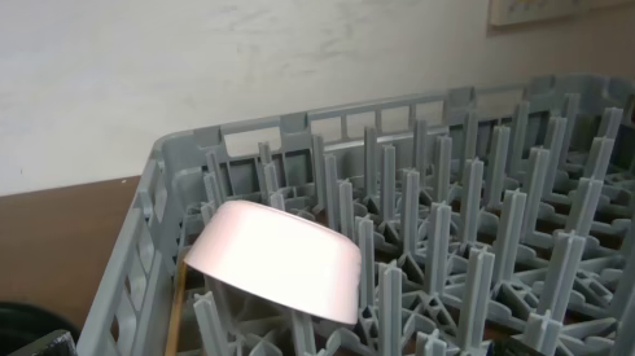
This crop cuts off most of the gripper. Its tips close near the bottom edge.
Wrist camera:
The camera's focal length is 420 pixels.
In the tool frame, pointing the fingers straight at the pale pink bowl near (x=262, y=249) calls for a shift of 1 centimetre to the left and 5 centimetres down.
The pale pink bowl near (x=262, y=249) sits 14 centimetres from the gripper's fingertips.
